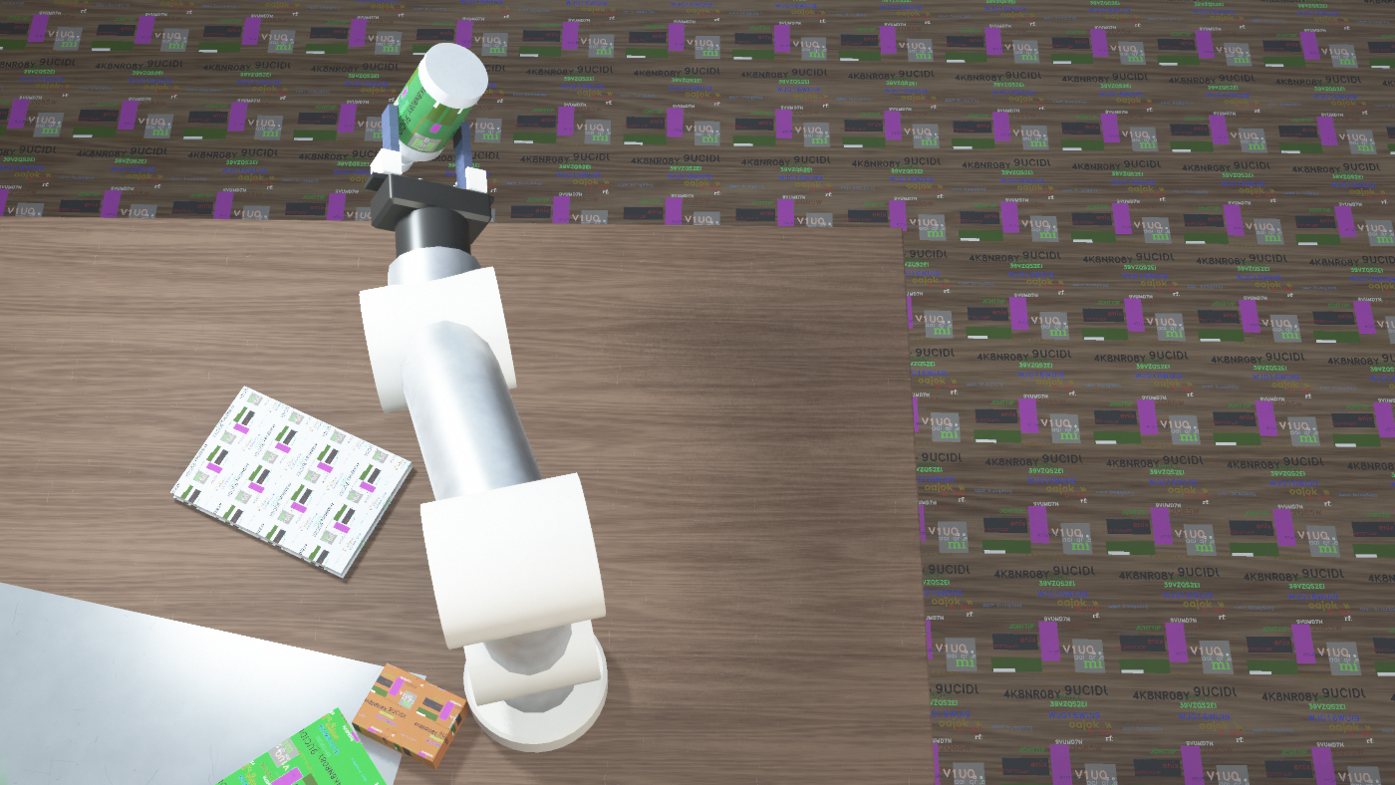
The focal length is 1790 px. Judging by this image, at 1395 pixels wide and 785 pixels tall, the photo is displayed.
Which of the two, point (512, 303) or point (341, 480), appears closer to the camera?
point (341, 480)

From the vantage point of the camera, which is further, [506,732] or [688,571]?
[688,571]

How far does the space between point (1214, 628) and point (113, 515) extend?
1745 mm

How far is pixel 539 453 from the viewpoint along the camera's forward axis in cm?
192.8

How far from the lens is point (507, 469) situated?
1.35 metres

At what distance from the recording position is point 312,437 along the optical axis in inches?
75.49

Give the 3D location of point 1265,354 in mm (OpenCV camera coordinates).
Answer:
(982, -66, 3083)

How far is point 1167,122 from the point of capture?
10.889 feet

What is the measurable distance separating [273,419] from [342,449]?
0.09 m

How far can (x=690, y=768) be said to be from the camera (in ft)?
5.79

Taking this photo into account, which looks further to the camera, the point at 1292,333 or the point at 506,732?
the point at 1292,333

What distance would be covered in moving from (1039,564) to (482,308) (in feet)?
5.22

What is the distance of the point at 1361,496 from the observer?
295.5 centimetres

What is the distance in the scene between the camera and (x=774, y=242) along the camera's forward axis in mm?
2062

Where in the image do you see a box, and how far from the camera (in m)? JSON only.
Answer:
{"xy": [411, 715], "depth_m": 1.757}

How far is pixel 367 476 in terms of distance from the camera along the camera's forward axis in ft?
6.22

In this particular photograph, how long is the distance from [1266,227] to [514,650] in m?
2.15

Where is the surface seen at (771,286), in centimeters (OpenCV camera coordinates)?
(8.5, -12.1, 203.3)
